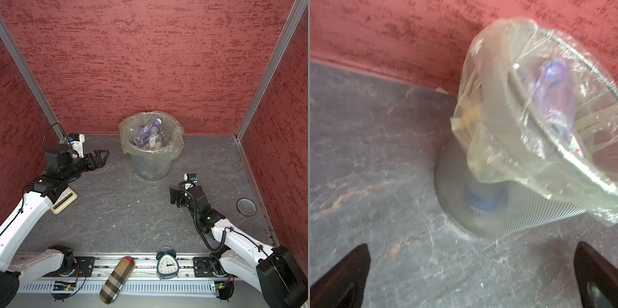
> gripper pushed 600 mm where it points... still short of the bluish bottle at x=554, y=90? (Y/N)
N.
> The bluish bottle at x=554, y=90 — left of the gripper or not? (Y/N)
N.
